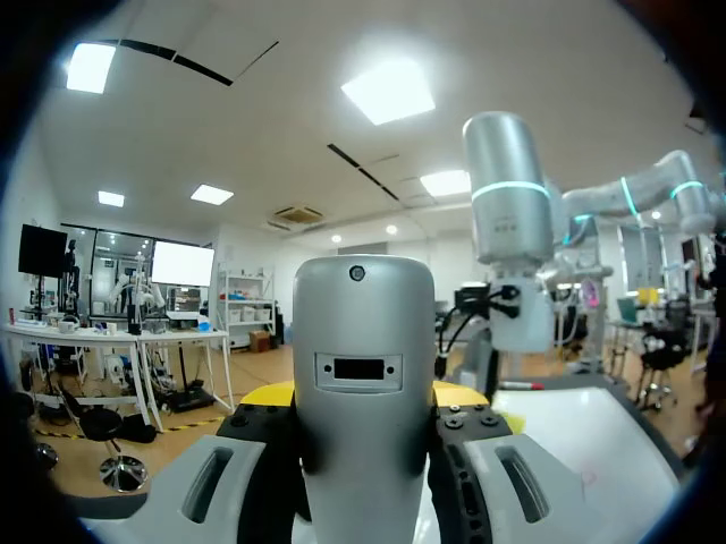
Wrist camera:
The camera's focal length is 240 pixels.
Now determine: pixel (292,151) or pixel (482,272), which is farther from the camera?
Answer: pixel (482,272)
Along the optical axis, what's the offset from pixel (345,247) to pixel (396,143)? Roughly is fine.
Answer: -3.7 metres
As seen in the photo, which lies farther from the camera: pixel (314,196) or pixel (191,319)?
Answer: pixel (314,196)
